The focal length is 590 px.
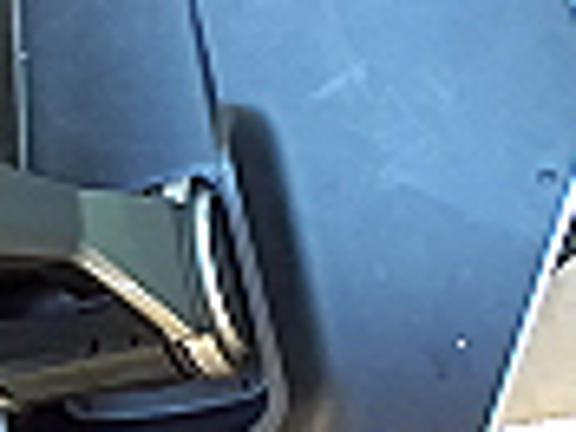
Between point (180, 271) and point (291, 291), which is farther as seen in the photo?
point (291, 291)

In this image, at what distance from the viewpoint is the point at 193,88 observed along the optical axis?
439 mm

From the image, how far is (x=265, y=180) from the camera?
1.320 feet

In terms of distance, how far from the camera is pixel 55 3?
0.49 meters

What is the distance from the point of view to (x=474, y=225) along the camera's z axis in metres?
0.38

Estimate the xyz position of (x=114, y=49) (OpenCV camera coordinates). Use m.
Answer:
(-0.141, -0.137, 0.468)

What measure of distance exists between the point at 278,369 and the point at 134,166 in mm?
193

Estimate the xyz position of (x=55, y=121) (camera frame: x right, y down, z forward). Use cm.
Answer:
(-19.5, -8.0, 47.6)

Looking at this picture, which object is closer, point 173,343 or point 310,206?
point 173,343

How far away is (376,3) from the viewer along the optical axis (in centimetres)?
41.0

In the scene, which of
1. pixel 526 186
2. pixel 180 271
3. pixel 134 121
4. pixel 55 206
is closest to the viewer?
pixel 55 206

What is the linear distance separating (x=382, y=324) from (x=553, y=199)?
0.12 meters

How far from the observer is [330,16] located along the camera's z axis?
414 millimetres

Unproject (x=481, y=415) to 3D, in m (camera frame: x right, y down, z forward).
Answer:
(0.108, 0.114, 0.367)

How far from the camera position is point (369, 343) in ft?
1.24

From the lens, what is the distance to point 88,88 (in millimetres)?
471

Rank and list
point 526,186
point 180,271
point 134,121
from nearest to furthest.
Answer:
1. point 180,271
2. point 526,186
3. point 134,121

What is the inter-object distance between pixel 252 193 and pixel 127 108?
13.6 centimetres

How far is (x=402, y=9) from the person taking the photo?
40.6cm

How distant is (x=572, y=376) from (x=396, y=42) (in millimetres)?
403

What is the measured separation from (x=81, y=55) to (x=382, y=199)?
10.85 inches

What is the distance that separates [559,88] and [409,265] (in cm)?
13.6

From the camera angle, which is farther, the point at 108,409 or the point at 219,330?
the point at 108,409
